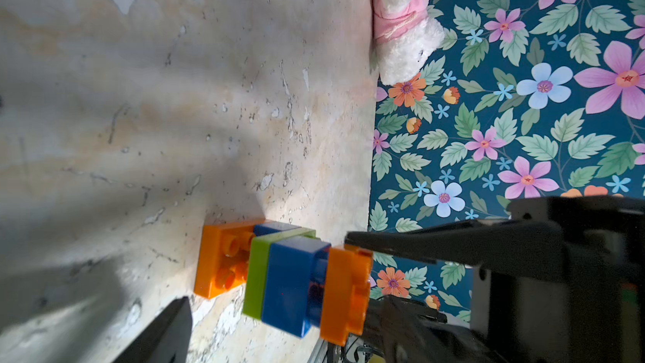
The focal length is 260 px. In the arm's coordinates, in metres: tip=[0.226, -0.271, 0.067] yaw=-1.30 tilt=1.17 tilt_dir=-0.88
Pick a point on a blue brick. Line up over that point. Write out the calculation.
Blue brick: at (298, 255)
Going straight down, the gripper lands at: (181, 277)
Gap right in the image: about 0.014 m
Gap up in the image: about 0.014 m
Image right, in the arm's axes = (cos(yaw), sin(yaw)) = (cos(-1.30), sin(-1.30)) = (0.267, -0.964)
Image up, in the arm's axes = (-sin(yaw), cos(yaw)) = (0.964, 0.267)
Move = gap right * image right + gap up * image up = 0.014 * (0.267, -0.964) + 0.014 * (0.964, 0.267) = (0.017, -0.010) m
Target = tip + move = (0.226, -0.271) + (0.017, -0.010) = (0.243, -0.281) m
Length of the move = sqrt(0.017^2 + (-0.010)^2) = 0.01972 m
Lined up to begin with (within 0.02 m)? 0.01972 < 0.02, so yes
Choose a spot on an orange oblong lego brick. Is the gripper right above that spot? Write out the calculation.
Orange oblong lego brick: at (349, 260)
Going straight down, the gripper lands at: (181, 277)
Gap right in the image: about 0.018 m
Gap up in the image: about 0.014 m
Image right, in the arm's axes = (cos(yaw), sin(yaw)) = (cos(-1.30), sin(-1.30)) = (0.267, -0.964)
Image up, in the arm's axes = (-sin(yaw), cos(yaw)) = (0.964, 0.267)
Move = gap right * image right + gap up * image up = 0.018 * (0.267, -0.964) + 0.014 * (0.964, 0.267) = (0.018, -0.014) m
Target = tip + move = (0.226, -0.271) + (0.018, -0.014) = (0.244, -0.285) m
Length of the move = sqrt(0.018^2 + (-0.014)^2) = 0.023 m
Lined up (within 0.02 m)? 0.023 >= 0.02, so no
